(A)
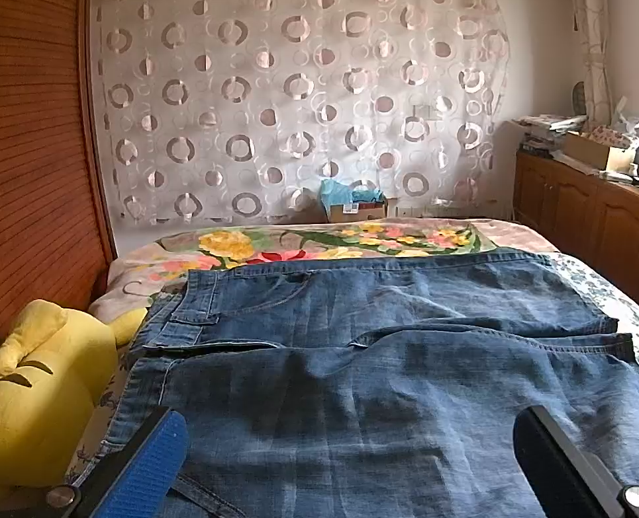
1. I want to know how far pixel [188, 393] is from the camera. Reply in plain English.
About 0.32 m from the camera.
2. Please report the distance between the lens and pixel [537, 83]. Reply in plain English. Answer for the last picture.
Pixel [537, 83] sits about 2.03 m away.
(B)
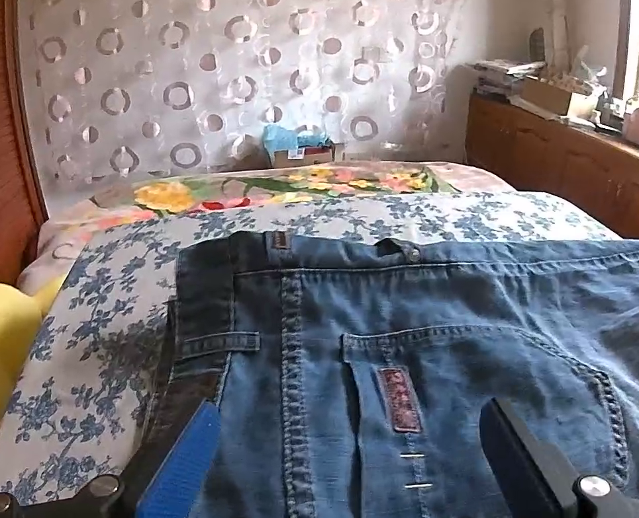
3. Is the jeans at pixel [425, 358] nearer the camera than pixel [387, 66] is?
yes
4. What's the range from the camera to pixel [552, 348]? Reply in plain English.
It's 0.24 m away.
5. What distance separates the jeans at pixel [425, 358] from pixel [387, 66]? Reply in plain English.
I'd say 2.06 m.
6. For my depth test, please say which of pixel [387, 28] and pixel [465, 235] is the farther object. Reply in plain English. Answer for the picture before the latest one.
That's pixel [387, 28].
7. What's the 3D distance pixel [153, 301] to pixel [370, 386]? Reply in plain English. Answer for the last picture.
Approximately 0.21 m.
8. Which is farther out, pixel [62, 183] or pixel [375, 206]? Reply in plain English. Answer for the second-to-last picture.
That's pixel [375, 206].
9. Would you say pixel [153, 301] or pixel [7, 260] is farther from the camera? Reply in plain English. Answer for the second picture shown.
I think pixel [7, 260].
